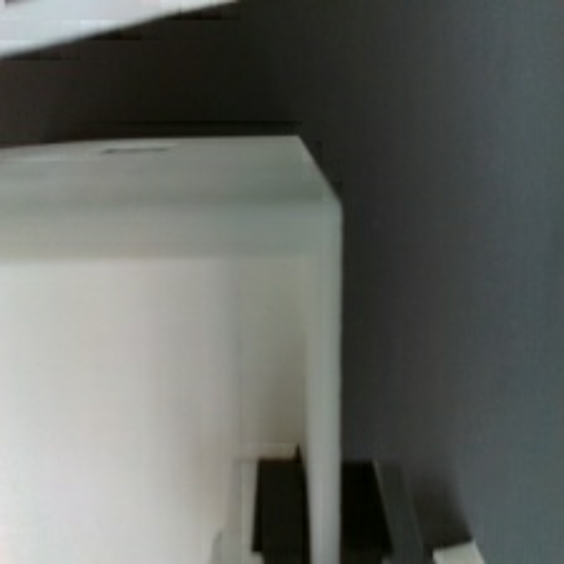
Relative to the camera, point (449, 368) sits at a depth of 0.188 m.
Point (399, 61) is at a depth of 0.170 m.
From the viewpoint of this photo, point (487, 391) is 0.189 m away.
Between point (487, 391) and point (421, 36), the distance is 0.098 m.
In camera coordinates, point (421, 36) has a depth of 0.169 m.
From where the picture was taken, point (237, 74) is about 0.169 m away.
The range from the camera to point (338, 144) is 0.174 m.
